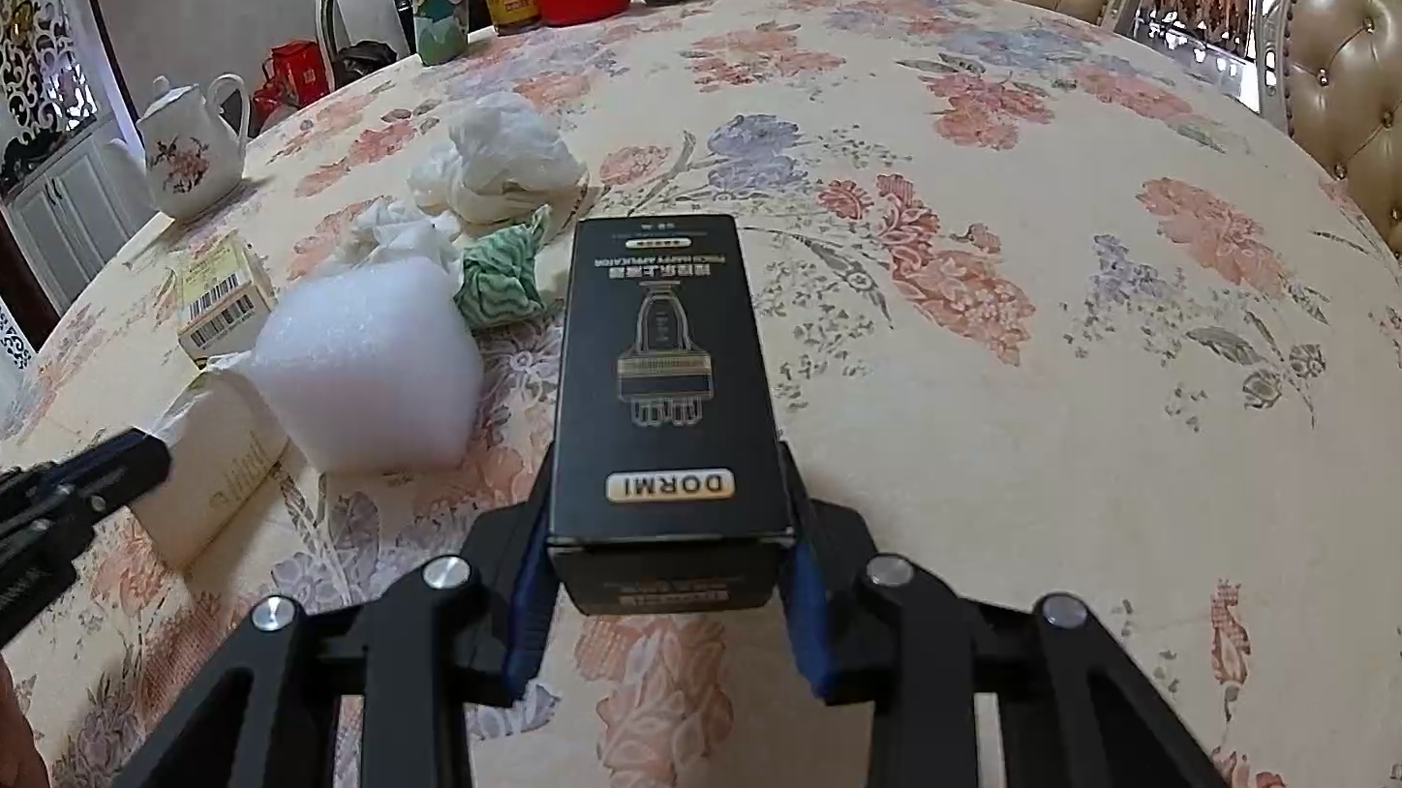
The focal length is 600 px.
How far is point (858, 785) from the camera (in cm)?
10.1
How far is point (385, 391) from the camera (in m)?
0.171
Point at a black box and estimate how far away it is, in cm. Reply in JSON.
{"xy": [668, 375], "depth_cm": 10.9}
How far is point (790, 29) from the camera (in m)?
0.594
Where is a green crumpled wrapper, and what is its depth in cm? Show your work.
Location: (503, 278)
Edge pixels: (501, 327), (503, 226)
Size in pixels = √((503 − 501)² + (327 − 226)²) = 101 px
Real size ≈ 4.4 cm
Depth = focal length × real size ÷ size in pixels = 600 × 4.4 ÷ 101 = 26.1 cm
